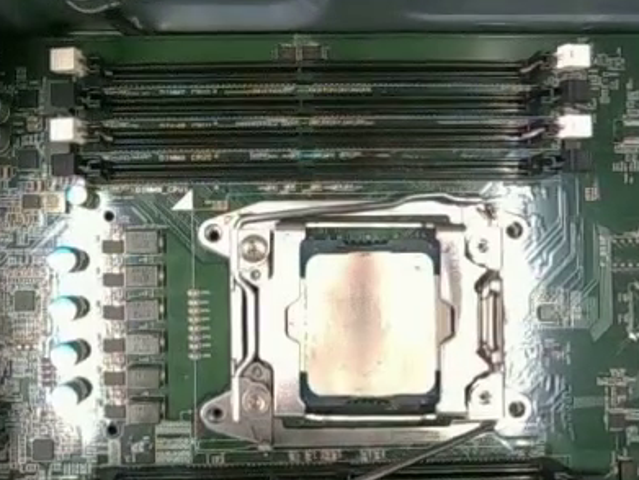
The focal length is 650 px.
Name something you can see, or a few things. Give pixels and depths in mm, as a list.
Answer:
- cpu (368, 314): 199 mm
- metal-framed socket (239, 335): 198 mm

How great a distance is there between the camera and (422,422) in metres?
0.203

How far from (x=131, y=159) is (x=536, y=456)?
159 millimetres

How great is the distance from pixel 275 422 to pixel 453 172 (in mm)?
96

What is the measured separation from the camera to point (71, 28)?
0.652 feet

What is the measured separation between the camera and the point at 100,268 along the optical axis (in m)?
0.198

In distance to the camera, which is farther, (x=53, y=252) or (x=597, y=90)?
(x=597, y=90)

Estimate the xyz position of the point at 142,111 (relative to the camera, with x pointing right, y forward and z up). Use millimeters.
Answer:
(-55, 199, 40)

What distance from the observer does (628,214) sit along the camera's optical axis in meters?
0.216

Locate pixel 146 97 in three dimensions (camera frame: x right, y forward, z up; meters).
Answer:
(-0.054, 0.199, 0.044)

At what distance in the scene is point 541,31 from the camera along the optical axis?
0.702ft

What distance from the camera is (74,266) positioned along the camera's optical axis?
191mm

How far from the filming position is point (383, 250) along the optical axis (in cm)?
20.2

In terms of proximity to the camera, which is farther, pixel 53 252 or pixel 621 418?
pixel 621 418

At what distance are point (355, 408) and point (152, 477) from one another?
2.60 inches

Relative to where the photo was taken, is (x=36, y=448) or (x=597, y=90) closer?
(x=36, y=448)

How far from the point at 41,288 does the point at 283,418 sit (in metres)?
0.086

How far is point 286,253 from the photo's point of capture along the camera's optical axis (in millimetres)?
199
